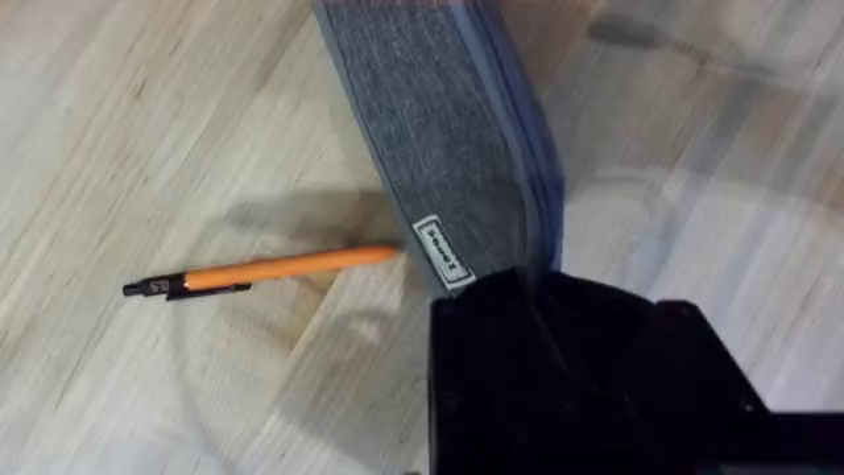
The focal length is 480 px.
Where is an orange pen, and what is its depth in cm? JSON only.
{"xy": [227, 279], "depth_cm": 25.8}
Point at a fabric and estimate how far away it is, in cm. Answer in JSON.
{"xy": [435, 83], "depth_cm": 21.5}
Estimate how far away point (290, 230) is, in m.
0.27
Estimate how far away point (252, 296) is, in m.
0.27
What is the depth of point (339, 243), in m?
0.27
